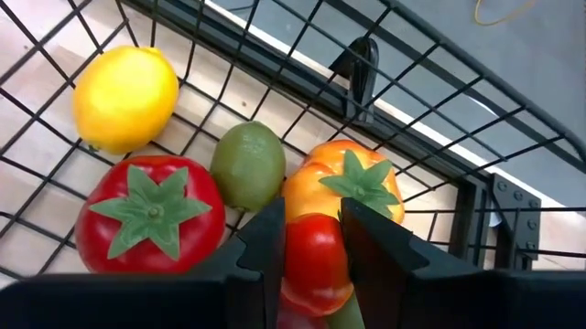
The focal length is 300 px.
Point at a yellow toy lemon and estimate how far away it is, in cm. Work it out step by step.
Pixel: (126, 90)
Edges: (83, 139), (164, 58)
Size in the image = √((164 - 83)² + (139 - 58)²) = 115 px
Actual size ≈ 6.4 cm
Distance = focal length · actual size / size in the image = 300 · 6.4 / 115 = 16.7 cm
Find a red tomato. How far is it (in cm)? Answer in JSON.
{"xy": [153, 232], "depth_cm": 12.8}
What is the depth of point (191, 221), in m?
0.14
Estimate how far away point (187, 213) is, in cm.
13.5
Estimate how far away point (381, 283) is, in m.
0.07
